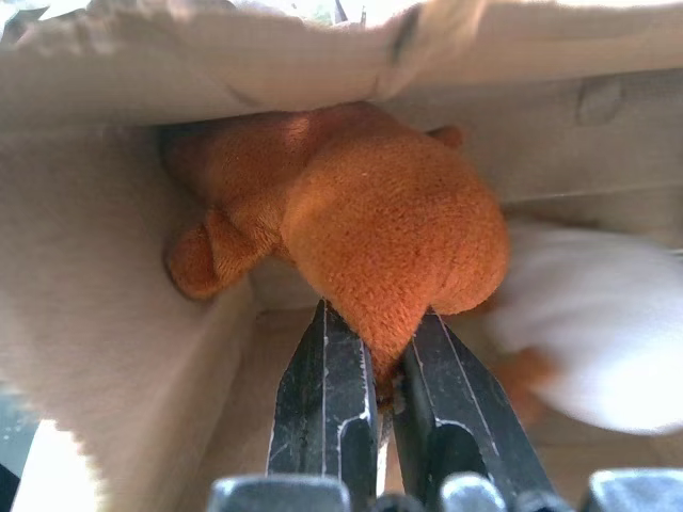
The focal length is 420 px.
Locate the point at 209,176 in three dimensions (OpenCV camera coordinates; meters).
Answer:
(-0.034, -0.021, 0.114)

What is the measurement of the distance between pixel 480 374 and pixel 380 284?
0.021 meters

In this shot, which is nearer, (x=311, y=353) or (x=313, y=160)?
(x=311, y=353)

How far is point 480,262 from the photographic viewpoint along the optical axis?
80 mm

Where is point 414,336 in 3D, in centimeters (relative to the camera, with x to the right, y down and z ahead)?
(1.3, 1.4, 7.1)

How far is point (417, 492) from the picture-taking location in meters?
0.066

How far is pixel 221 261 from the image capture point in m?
0.114

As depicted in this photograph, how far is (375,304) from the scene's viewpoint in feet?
0.229

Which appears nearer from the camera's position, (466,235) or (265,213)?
(466,235)

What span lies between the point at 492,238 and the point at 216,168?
0.238ft

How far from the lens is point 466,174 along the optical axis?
8.5cm

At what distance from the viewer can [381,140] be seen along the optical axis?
87 mm

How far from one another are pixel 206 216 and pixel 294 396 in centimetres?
7.2

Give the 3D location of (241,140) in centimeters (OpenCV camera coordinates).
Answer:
(-2.4, -3.0, 10.8)

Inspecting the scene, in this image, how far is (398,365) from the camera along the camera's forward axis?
0.231 feet

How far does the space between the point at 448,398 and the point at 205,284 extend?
8.0 centimetres

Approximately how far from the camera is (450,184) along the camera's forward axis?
0.262 ft

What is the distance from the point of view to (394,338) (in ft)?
0.227
